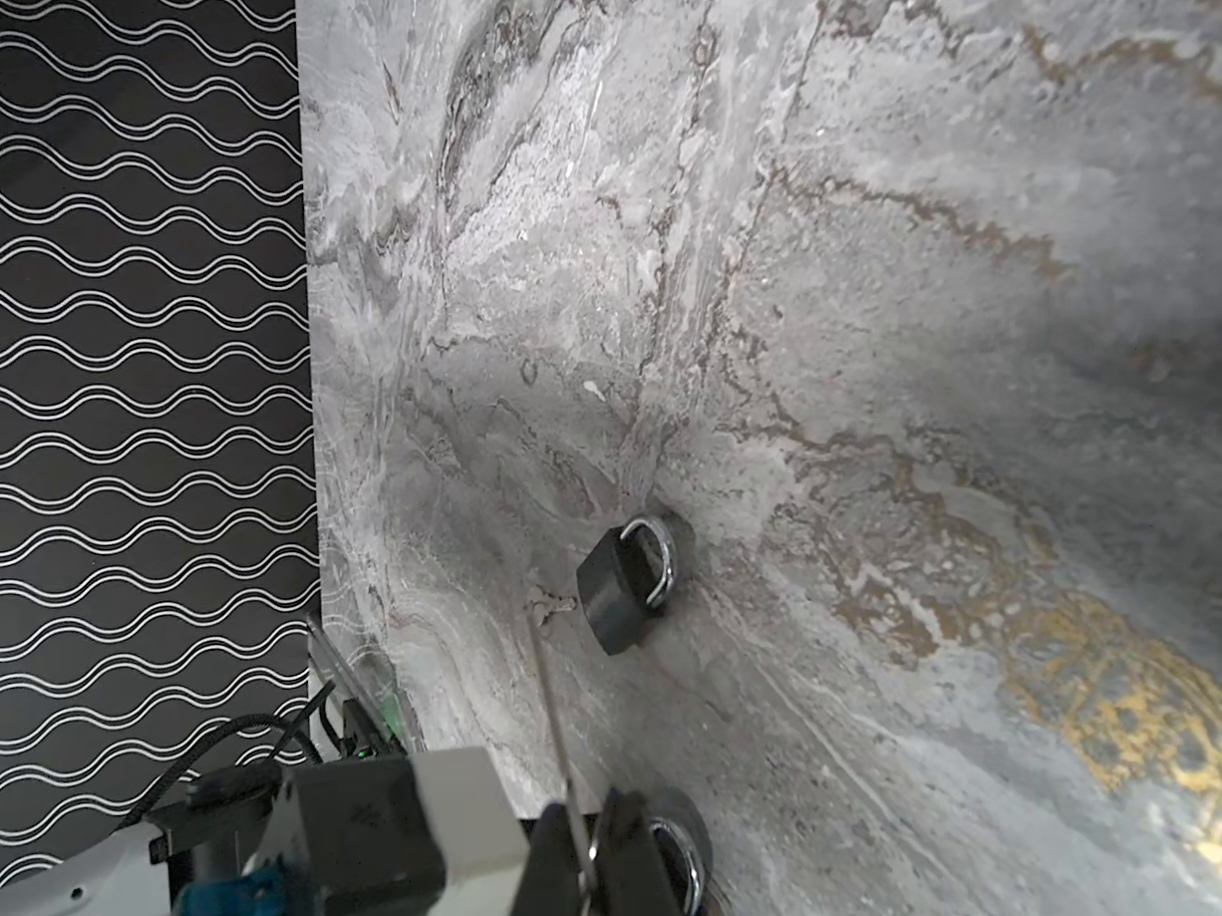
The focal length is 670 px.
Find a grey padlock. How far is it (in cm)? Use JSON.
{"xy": [627, 575], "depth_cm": 21.7}
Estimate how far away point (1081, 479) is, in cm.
11.7
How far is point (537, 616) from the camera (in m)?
0.291
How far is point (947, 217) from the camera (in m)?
0.134
